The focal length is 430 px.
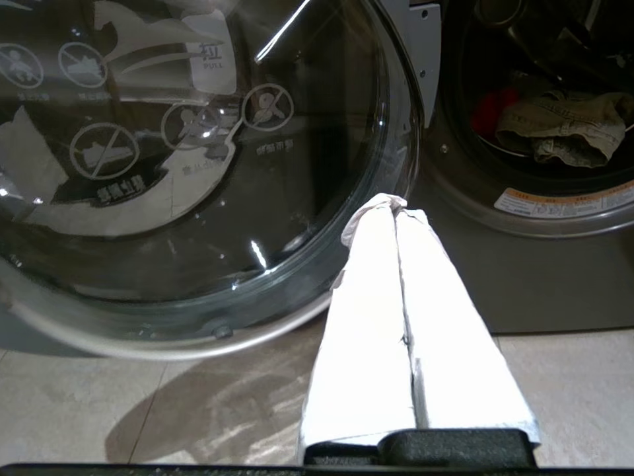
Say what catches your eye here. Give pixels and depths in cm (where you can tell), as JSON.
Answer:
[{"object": "swung-open glass door", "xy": [156, 164]}, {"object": "floor", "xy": [591, 390], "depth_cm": 76.9}]

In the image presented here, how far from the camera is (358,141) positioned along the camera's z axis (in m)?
0.479

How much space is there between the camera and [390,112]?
0.460m

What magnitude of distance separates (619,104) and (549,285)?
1.087 feet

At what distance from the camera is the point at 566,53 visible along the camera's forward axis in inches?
38.16

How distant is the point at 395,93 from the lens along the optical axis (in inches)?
17.84

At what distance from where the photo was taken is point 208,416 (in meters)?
0.796

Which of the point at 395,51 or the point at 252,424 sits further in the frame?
the point at 252,424

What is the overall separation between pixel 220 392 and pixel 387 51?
0.675m

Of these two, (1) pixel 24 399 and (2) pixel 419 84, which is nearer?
(2) pixel 419 84

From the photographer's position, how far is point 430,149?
62.1 centimetres

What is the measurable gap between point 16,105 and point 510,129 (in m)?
0.677

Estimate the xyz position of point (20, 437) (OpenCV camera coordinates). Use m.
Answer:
(-0.518, 0.351, 0.793)

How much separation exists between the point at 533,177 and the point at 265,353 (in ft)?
1.973

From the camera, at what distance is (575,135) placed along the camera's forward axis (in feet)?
2.185

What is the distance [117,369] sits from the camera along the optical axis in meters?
0.881

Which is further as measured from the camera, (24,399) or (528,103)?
(24,399)

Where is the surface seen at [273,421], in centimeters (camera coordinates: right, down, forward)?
(-7.8, 33.1, 77.8)
